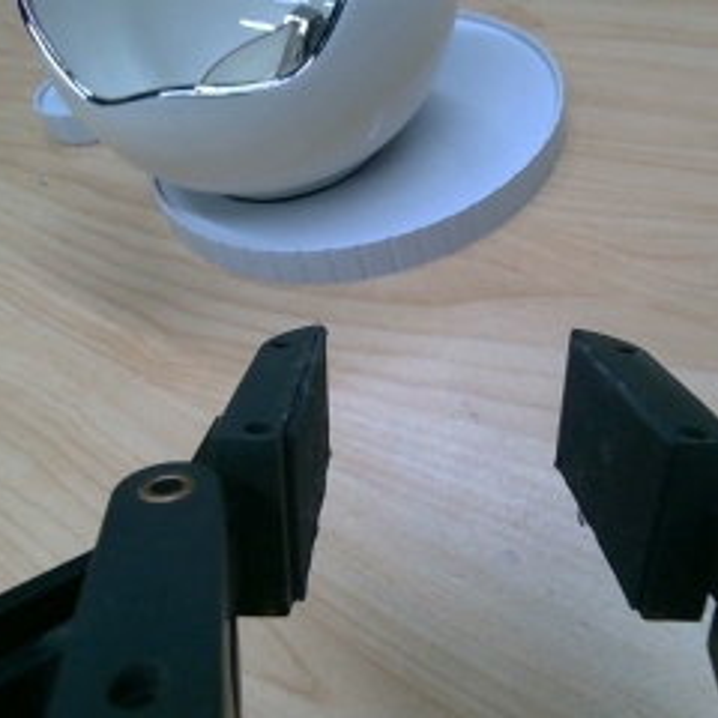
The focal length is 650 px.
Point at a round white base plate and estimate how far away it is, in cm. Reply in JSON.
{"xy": [450, 180], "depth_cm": 22.3}
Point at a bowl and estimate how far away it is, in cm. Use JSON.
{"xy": [243, 97], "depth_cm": 17.4}
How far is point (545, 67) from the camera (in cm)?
26.0
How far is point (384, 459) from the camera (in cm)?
17.7
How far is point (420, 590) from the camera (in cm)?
15.4
